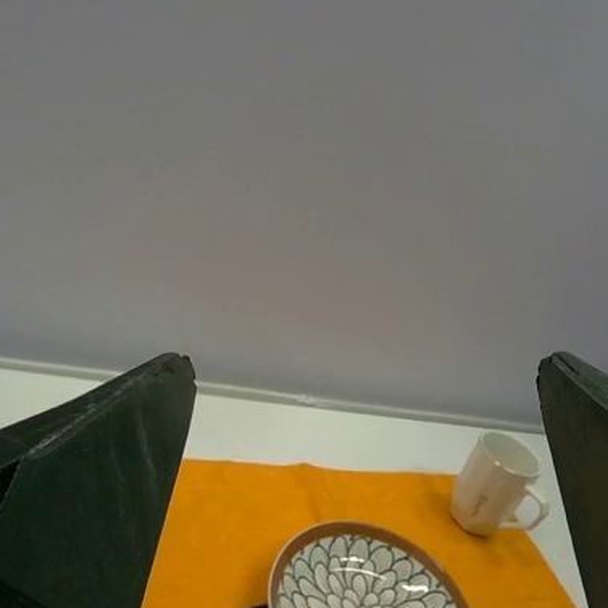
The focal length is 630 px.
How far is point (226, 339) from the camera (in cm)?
81.9
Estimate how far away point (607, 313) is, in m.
1.03
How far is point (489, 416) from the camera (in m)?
1.06
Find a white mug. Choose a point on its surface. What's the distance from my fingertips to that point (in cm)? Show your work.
Where the fingertips would meet: pixel (365, 363), depth: about 14.9 cm
White mug: pixel (502, 470), depth: about 72.8 cm
Ahead = object depth - fingertip depth = 72.8 - 14.9 = 57.9 cm
Right of the fingertips: about 13.6 cm
Down from the fingertips: about 18.6 cm
Distance = sqrt(ahead^2 + right^2 + down^2) = sqrt(57.9^2 + 13.6^2 + 18.6^2) = 62.3 cm
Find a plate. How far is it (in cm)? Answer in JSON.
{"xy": [362, 603], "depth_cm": 60.7}
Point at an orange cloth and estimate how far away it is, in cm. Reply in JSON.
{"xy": [236, 512], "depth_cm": 65.0}
